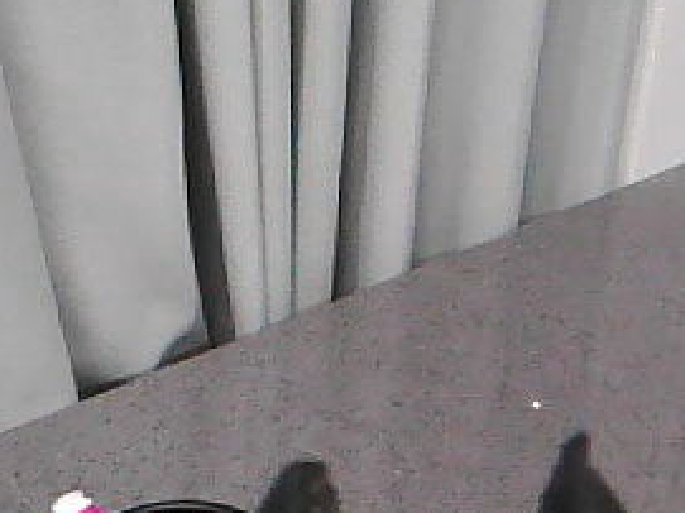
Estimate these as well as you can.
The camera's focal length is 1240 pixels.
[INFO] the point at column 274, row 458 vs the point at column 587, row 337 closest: the point at column 274, row 458
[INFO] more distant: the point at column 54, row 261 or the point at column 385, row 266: the point at column 385, row 266
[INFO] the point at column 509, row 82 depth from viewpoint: 868 mm
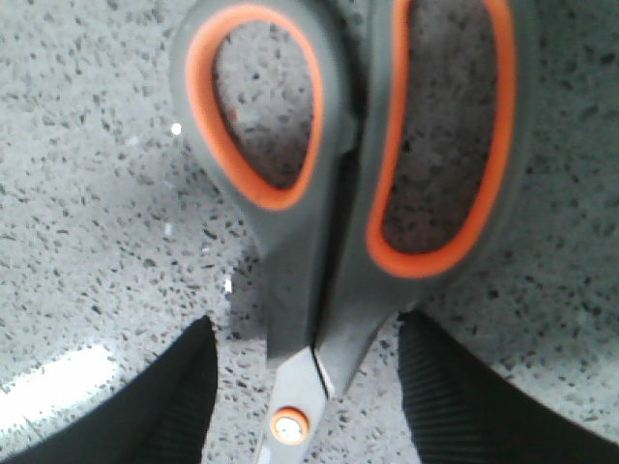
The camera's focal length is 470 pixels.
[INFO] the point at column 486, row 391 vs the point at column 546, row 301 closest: the point at column 486, row 391
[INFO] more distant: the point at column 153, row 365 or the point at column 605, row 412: the point at column 605, row 412
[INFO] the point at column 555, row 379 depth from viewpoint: 120 mm
